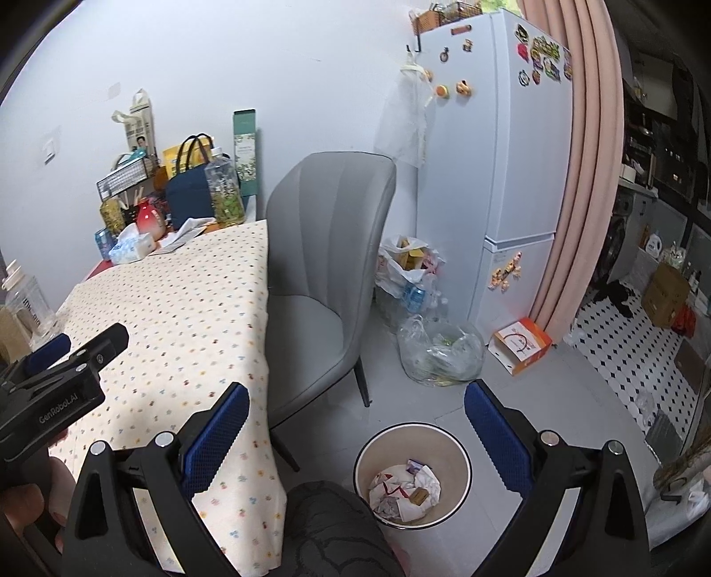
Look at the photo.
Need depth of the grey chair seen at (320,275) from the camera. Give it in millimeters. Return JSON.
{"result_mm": 843}
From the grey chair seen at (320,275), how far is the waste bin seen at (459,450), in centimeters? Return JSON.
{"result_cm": 62.7}
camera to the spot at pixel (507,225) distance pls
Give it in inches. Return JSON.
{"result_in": 32.4}
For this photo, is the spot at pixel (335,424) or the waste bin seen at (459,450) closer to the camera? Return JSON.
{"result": "waste bin seen at (459,450)"}
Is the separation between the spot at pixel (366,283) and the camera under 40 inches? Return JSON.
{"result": true}
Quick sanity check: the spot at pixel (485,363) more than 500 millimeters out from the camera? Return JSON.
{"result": true}
